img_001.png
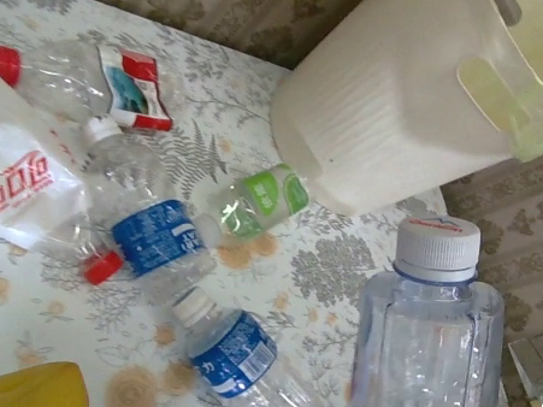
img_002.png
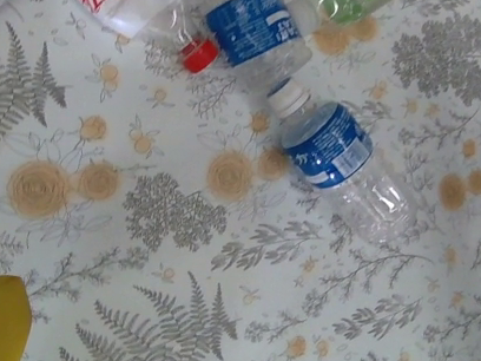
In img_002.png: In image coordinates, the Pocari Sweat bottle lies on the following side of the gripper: right.
